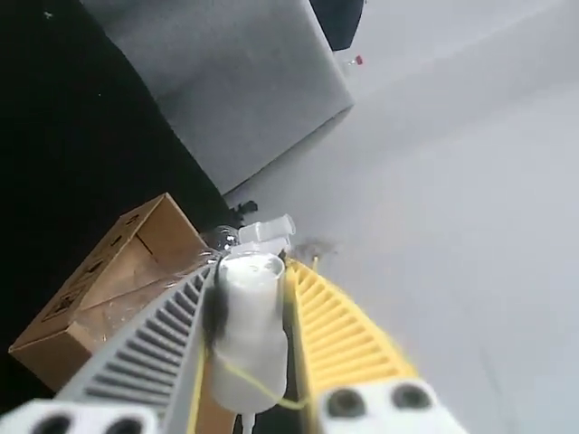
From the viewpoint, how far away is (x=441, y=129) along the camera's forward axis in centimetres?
134.6

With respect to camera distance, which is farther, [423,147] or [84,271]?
[423,147]

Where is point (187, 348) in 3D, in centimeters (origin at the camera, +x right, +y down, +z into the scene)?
(-2.1, 3.1, 9.3)

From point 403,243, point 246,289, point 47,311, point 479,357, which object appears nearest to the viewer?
point 246,289

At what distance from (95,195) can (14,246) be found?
0.094 metres

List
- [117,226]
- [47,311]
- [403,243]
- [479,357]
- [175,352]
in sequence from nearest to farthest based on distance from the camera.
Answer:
[175,352]
[47,311]
[117,226]
[479,357]
[403,243]

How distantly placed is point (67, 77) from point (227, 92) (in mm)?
223

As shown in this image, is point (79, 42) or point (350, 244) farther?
point (350, 244)

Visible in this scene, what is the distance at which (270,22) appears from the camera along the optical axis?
51.5 cm

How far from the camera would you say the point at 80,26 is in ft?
1.306

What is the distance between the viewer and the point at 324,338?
96 mm

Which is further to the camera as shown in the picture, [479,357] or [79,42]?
[479,357]

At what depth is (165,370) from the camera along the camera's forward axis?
8.6cm

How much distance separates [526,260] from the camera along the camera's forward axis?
0.923 metres

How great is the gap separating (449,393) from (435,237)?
40.0 centimetres

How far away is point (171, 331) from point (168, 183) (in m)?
0.390

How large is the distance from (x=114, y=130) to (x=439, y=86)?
1.369m

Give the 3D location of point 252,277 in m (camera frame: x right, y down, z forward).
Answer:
(-0.008, 0.019, 0.118)

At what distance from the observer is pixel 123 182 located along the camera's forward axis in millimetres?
400

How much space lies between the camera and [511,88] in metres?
1.309

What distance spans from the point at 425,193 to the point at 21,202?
110.1 centimetres

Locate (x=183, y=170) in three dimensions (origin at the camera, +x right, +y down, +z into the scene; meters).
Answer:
(-0.118, -0.049, 0.502)

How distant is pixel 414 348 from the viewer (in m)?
0.945
